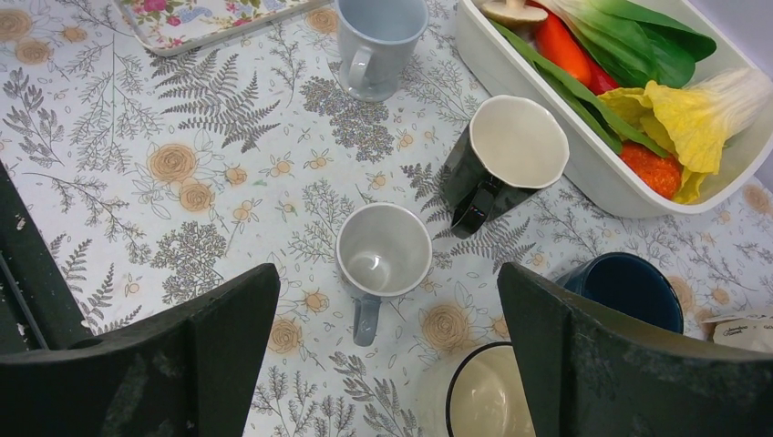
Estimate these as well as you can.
### left or right to line up w/ the handle at (365, 305)?
a) left
b) right
a) left

### Tell me how much farther the gripper must advance to line up with the pale blue cup at (382, 25).
a) 32.3 cm
b) 116.3 cm
c) 61.2 cm
d) 17.0 cm
a) 32.3 cm

### How much distance separates the camera from the dark blue mug?
a) 69.4 cm
b) 140.8 cm
c) 34.2 cm
c) 34.2 cm

### Is the dark blue mug to the gripper's left or to its right?
a) right
b) left
a) right

